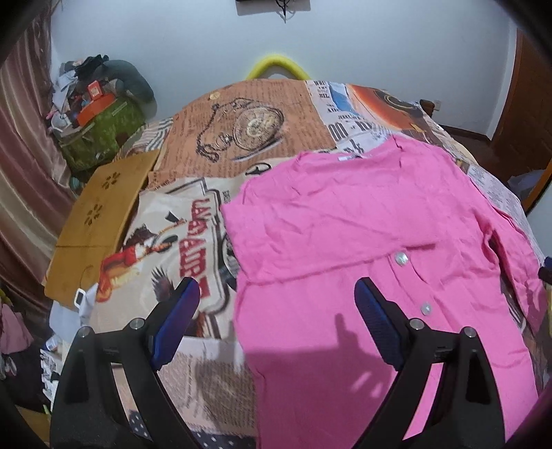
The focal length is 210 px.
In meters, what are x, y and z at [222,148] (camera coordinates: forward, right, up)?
(0.471, -0.129, 0.175)

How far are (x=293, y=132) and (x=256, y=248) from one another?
1.019 feet

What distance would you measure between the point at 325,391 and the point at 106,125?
1.48 metres

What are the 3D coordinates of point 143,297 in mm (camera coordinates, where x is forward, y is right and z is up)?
(219, -170, -95)

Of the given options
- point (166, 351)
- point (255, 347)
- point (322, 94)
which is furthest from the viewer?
point (322, 94)

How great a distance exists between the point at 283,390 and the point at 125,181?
63.5 centimetres

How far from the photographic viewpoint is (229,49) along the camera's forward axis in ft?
3.13

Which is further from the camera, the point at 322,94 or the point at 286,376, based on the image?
the point at 322,94

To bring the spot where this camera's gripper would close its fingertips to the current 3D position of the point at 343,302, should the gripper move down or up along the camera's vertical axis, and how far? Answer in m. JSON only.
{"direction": "down", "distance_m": 0.040}

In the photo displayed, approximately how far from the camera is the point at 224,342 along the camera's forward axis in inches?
7.09

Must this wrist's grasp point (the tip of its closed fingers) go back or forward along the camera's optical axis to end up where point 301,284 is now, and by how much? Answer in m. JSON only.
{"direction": "forward", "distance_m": 0.072}

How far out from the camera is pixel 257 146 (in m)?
0.46

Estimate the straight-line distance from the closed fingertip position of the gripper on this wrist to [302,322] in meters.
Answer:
0.08

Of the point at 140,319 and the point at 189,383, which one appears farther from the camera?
the point at 189,383

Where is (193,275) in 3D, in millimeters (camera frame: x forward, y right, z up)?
(229, -98, -62)

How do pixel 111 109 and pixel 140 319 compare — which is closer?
pixel 140 319

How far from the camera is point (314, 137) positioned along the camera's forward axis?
41.1 cm

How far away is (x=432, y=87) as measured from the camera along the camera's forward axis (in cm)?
103.8

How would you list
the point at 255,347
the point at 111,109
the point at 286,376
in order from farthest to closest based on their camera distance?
the point at 111,109, the point at 255,347, the point at 286,376

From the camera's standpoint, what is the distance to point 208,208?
1.226 ft

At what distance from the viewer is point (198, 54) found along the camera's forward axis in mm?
952

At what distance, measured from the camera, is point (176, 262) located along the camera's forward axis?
0.810 ft

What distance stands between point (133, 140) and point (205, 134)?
50.5cm

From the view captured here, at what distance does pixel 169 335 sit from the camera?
70 millimetres

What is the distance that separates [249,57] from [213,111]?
87.6cm

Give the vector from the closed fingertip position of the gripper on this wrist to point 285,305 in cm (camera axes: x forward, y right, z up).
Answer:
(6.1, 0.8, -4.4)

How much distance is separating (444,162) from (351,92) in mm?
385
